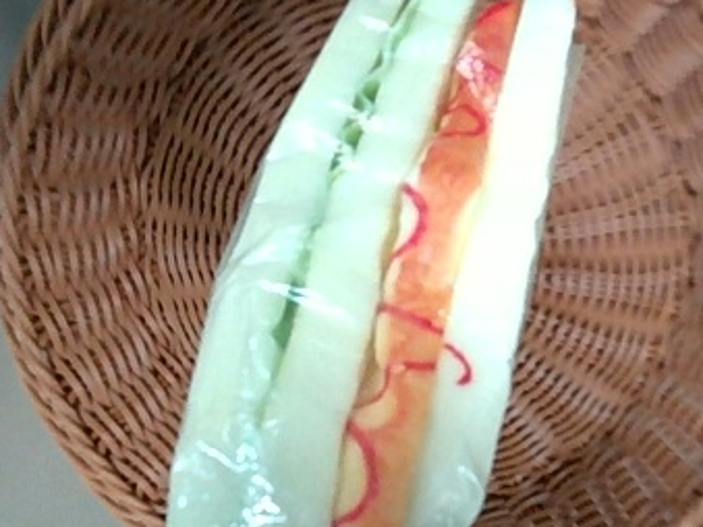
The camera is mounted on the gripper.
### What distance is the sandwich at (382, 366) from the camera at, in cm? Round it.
12 centimeters

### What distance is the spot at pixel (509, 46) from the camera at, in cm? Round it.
14 centimeters

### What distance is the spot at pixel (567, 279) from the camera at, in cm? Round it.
29 centimeters

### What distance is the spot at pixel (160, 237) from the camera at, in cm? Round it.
33 centimeters

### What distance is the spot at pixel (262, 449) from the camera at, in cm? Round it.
11 centimeters

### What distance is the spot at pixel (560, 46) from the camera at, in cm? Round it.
14 centimeters

